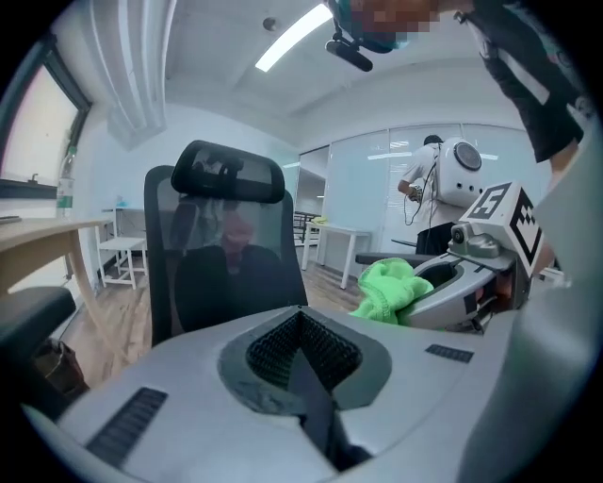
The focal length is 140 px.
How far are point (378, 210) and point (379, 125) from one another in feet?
4.594

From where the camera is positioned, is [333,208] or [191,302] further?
[333,208]

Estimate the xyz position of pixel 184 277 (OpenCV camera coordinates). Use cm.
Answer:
(-27.6, 9.7, 28.5)

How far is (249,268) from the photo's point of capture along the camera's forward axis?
1.330ft

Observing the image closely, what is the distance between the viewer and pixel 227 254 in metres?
0.379

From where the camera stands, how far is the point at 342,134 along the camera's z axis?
2.245 metres

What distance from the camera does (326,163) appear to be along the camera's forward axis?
9.594 feet

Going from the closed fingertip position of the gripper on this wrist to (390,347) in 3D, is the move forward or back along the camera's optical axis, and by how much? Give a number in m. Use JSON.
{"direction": "back", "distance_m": 0.066}

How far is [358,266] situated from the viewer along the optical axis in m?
2.102

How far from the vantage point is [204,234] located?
0.354 metres

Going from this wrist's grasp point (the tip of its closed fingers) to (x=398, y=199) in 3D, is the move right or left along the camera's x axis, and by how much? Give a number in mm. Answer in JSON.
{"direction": "right", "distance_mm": 1392}

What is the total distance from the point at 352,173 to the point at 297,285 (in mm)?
2344

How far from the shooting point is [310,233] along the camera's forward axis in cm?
226.4

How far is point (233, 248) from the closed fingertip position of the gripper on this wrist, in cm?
34.7

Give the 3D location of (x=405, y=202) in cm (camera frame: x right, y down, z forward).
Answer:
(146.3, -48.4, 163.0)

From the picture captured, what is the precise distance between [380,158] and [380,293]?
8.048 feet

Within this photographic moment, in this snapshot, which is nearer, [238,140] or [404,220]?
[404,220]

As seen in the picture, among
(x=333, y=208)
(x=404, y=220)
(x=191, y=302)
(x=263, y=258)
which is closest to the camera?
(x=191, y=302)

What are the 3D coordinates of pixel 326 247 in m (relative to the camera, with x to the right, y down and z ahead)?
(0.540, 0.182, 2.643)

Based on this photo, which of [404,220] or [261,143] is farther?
[261,143]

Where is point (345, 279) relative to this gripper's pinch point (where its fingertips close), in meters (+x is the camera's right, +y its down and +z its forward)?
(0.622, 0.501, 1.681)

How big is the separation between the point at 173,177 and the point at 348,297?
5.728 ft

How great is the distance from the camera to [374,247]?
2001 mm

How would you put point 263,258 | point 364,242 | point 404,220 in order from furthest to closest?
point 364,242 → point 404,220 → point 263,258

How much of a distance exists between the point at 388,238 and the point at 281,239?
190.7 cm

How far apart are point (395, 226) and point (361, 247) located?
0.607 m

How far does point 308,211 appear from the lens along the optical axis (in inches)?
139.26
